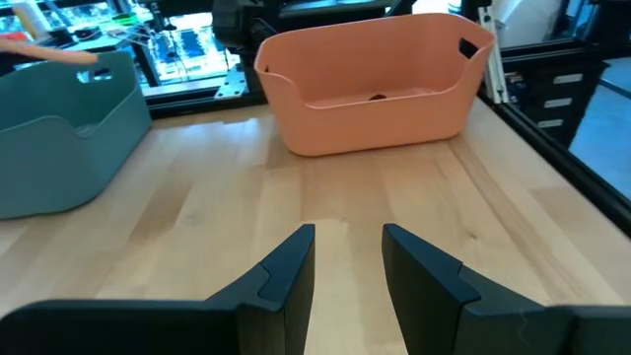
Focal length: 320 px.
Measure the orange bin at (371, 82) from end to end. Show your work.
Real span ≈ 24.5 cm
Opposite edges: (267, 97), (483, 69)
Span in the image = √((483 − 267)² + (97 − 69)²) = 218 px
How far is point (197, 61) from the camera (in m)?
2.275
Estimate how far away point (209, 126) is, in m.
0.524
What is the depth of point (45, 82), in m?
0.515
